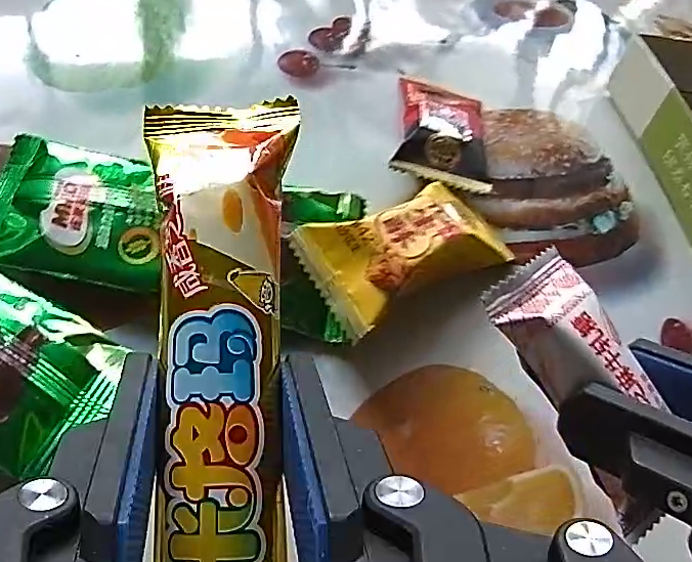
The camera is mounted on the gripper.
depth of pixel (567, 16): 33 centimeters
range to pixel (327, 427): 10 centimeters
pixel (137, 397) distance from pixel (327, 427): 3 centimeters
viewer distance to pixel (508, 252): 23 centimeters
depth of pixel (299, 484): 9 centimeters
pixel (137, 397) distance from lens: 10 centimeters
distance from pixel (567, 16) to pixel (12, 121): 31 centimeters
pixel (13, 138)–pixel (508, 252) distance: 19 centimeters
